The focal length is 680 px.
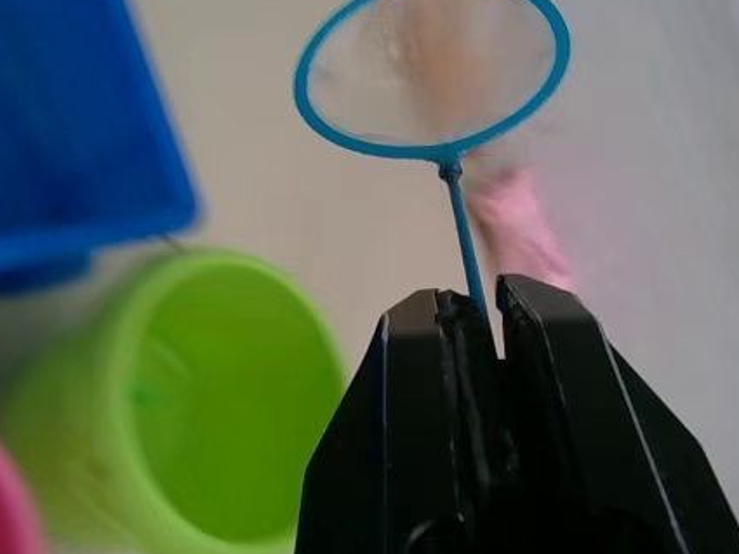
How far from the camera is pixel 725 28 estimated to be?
0.531 m

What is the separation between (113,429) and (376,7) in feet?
0.462

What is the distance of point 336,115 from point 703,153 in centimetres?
48.7

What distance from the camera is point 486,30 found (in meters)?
0.179

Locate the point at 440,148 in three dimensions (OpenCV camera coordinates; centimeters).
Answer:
(1.7, -3.1, 16.5)

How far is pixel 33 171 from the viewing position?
0.296m

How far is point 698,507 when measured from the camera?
0.185ft

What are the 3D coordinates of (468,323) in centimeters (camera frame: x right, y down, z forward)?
(1.2, 0.5, 7.9)

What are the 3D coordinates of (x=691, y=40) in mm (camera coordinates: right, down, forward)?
(268, -198, 546)

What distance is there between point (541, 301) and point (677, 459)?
24mm

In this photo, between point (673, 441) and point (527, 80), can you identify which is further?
point (527, 80)

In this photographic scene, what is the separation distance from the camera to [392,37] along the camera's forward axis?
0.612 ft

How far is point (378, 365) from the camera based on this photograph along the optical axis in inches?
2.77

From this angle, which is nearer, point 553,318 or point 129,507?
point 553,318

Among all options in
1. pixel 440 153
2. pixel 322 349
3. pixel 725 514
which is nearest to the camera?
pixel 725 514

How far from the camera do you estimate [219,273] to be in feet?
0.817

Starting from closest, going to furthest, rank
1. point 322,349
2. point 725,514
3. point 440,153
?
point 725,514 → point 440,153 → point 322,349

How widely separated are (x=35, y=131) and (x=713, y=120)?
1.662 ft

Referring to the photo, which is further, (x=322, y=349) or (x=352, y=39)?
(x=322, y=349)

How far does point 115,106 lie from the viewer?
0.876ft

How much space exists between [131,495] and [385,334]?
154mm

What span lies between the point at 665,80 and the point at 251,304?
0.459 m

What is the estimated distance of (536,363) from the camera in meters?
0.068
